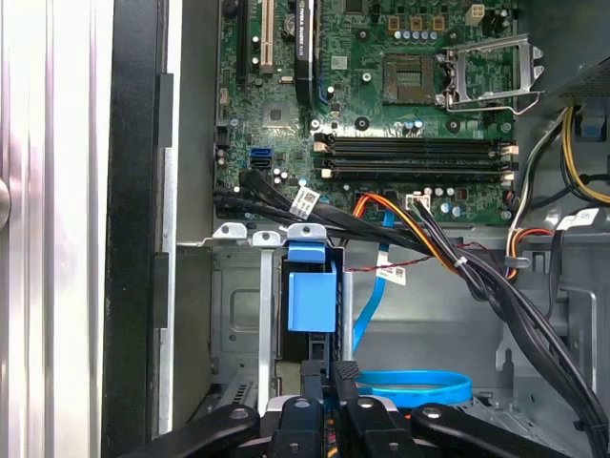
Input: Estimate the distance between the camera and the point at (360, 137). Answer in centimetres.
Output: Approx. 30.1 cm
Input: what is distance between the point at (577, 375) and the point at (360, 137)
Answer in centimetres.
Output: Approx. 20.8 cm
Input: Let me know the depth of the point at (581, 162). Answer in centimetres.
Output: Approx. 31.8 cm
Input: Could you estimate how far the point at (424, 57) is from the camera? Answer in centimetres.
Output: Approx. 31.0 cm
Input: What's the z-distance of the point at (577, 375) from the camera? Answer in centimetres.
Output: Approx. 19.8 cm
